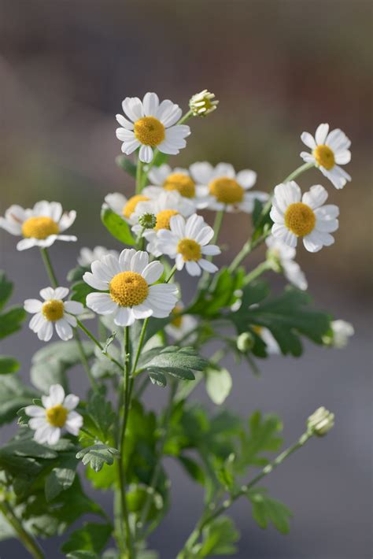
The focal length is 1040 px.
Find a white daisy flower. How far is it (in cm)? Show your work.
Location: (129, 287)
Opposite edges: (83, 275), (176, 300)
Span in the image = sqrt((176 - 83)^2 + (300 - 275)^2) = 96 px
Actual span: about 2.0 cm
Distance = focal length * actual span / span in the image = 1040 * 2.0 / 96 = 21.7 cm
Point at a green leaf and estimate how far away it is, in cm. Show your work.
Location: (269, 511)
Opposite edges: (248, 492), (289, 529)
Span in the image = sqrt((289 - 248)^2 + (529 - 492)^2) = 55 px
Actual span: about 1.4 cm
Distance = focal length * actual span / span in the image = 1040 * 1.4 / 55 = 26.5 cm
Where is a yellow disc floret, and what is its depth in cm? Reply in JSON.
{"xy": [128, 289], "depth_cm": 22.1}
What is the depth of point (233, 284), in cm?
26.3
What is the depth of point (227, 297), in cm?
26.3
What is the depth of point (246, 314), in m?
0.269
